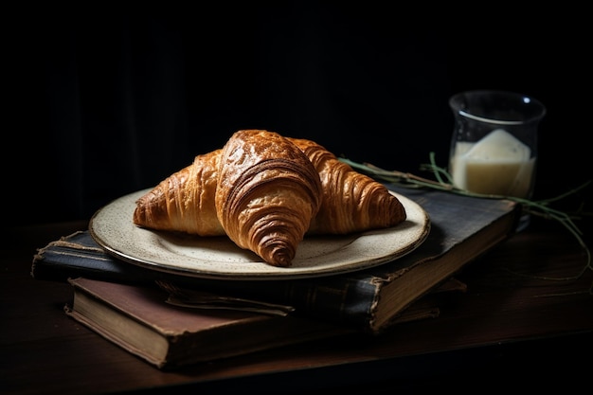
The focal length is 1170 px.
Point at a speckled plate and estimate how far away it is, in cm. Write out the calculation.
Location: (245, 260)
Endpoints: (92, 235), (413, 249)
Size in pixels = sqrt((413 - 92)^2 + (249 - 235)^2) = 321 px
Real size ≈ 22.8 cm
Distance from the camera = focal length * real size / size in pixels = 1170 * 22.8 / 321 = 83.1 cm
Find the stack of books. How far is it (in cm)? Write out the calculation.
Location: (270, 306)
Endpoints: (73, 317), (512, 230)
Size in pixels = sqrt((512 - 73)^2 + (317 - 230)^2) = 448 px
Real size ≈ 30.0 cm
Distance from the camera = focal length * real size / size in pixels = 1170 * 30.0 / 448 = 78.3 cm
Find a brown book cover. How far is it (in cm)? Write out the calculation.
Location: (204, 320)
Endpoints: (64, 309), (437, 314)
Size in pixels = sqrt((437 - 64)^2 + (314 - 309)^2) = 373 px
Real size ≈ 24.4 cm
Distance from the camera = focal length * real size / size in pixels = 1170 * 24.4 / 373 = 76.5 cm
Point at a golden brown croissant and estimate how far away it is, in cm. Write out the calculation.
Location: (266, 194)
Endpoints: (254, 130), (280, 265)
Size in pixels = sqrt((280 - 254)^2 + (265 - 130)^2) = 137 px
Real size ≈ 9.7 cm
Distance from the camera = focal length * real size / size in pixels = 1170 * 9.7 / 137 = 82.8 cm
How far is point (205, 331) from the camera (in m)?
0.743
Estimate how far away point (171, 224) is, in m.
0.868
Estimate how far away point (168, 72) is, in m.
1.101
